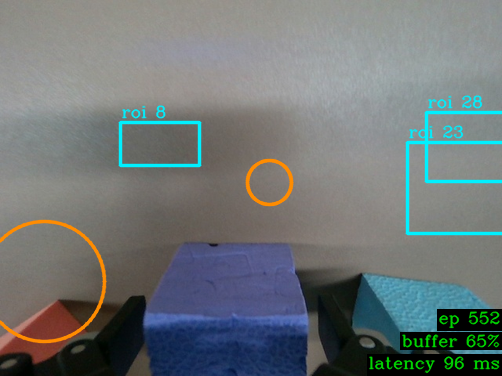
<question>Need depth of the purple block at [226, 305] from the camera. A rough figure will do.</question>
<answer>around 112 mm</answer>
